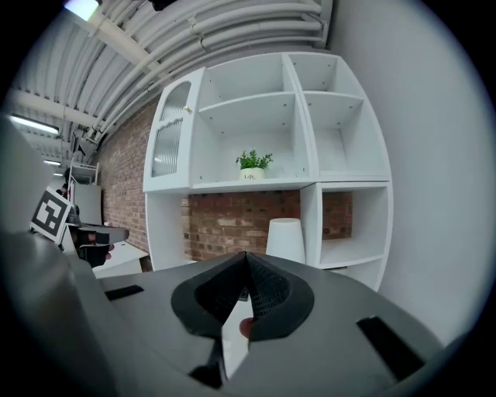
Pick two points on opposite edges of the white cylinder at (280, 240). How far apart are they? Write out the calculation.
Physical span ~ 12.3 cm
Endpoints: (267, 240), (302, 240)
Span in the image = 302 - 267 = 35 px
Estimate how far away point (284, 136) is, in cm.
55.5
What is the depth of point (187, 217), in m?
0.749
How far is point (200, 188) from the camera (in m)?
0.406
